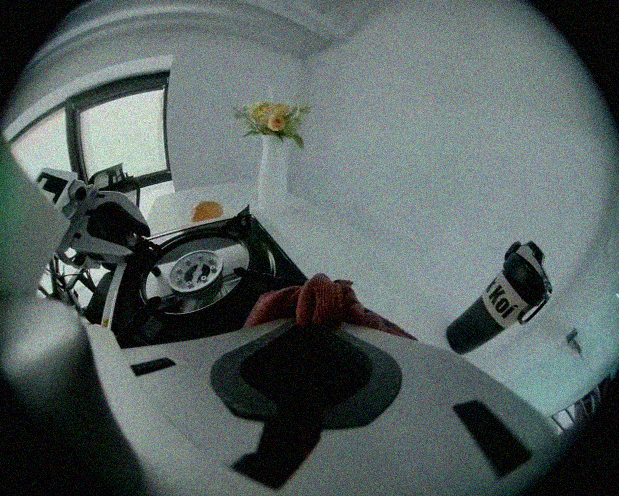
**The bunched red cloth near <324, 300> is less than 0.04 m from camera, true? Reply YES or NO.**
NO

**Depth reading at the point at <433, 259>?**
0.625 m

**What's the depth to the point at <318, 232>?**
0.419 m

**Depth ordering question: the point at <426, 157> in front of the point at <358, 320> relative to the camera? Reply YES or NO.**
NO

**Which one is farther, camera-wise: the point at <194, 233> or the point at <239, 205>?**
the point at <239, 205>

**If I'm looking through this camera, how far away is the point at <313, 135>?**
1.005 m

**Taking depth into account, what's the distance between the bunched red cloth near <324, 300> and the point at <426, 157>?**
0.852 m

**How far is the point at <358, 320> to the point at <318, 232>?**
0.339 m

